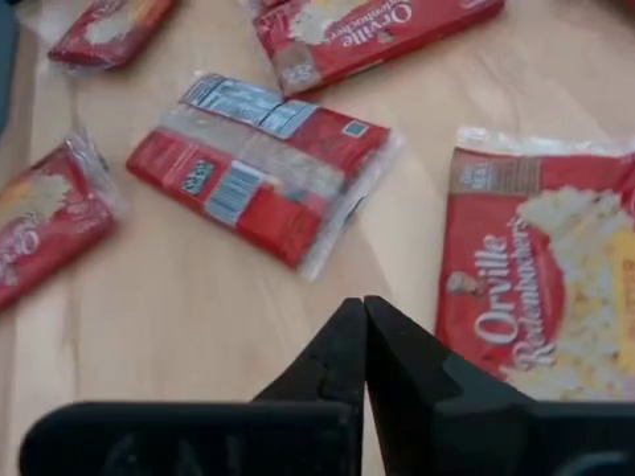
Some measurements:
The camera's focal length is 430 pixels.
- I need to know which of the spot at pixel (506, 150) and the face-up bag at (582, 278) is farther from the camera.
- The spot at pixel (506, 150).
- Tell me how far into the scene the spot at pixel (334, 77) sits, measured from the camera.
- Around 28.6 cm.
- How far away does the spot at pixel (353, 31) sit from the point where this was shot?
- Around 29.7 cm.
